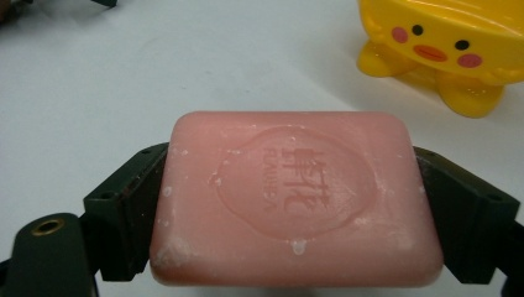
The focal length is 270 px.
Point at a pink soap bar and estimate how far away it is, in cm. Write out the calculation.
Location: (293, 207)
Endpoints: (160, 198), (427, 200)
Size in the image = √((427 - 160)² + (200 - 198)²) = 267 px
True size ≈ 7.4 cm
Distance = focal length × true size / size in the image = 270 × 7.4 / 267 = 7.5 cm
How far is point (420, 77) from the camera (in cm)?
18.1
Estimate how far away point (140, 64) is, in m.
0.215
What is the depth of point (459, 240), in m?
0.067
